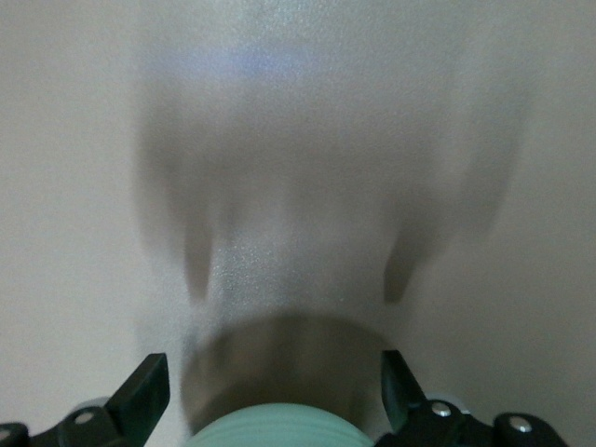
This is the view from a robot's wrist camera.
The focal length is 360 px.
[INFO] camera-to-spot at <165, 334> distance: 178 mm.
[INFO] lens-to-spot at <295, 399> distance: 192 mm.
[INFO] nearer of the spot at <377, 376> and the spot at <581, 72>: The spot at <581, 72>.
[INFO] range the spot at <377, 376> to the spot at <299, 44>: 160 mm.
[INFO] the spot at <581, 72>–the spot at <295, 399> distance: 194 mm.
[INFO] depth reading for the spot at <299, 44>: 131 mm.
